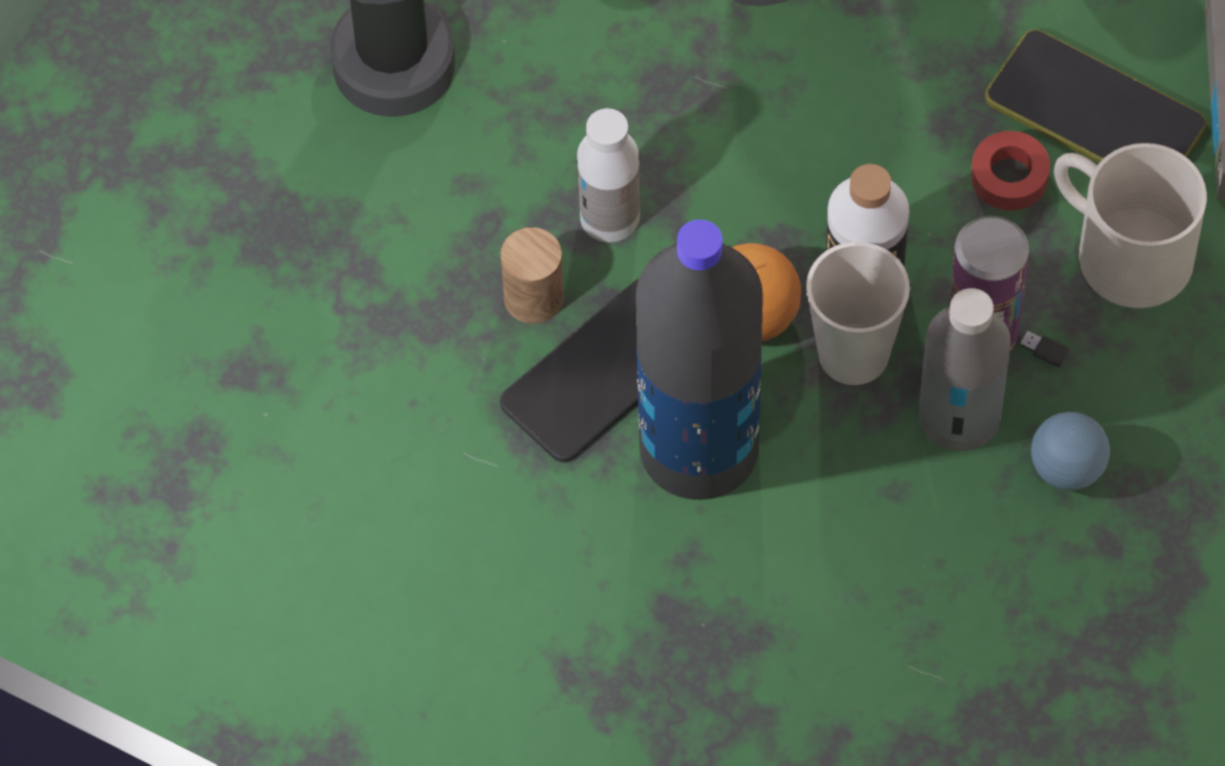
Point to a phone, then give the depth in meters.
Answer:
(1088,101), 3.563 meters

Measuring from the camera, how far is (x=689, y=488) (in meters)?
3.406

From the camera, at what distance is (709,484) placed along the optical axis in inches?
133.88

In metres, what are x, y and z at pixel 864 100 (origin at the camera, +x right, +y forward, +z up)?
(0.193, 3.576, 0.216)

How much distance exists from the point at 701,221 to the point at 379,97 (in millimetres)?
456

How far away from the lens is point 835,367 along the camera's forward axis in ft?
11.288

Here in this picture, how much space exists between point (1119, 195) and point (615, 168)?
1.257 feet

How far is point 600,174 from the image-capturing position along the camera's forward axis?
135.34 inches

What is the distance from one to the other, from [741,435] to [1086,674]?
0.301m

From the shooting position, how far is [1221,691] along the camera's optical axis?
3345mm

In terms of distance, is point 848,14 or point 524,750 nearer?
point 524,750

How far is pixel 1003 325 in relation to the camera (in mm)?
3346

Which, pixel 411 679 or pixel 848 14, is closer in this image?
pixel 411 679

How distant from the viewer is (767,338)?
3.452 m

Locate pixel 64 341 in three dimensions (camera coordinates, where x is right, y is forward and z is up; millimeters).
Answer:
(-408, 3490, 31)

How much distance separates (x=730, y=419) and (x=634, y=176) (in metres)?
0.236

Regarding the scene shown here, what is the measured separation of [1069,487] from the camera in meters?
3.394
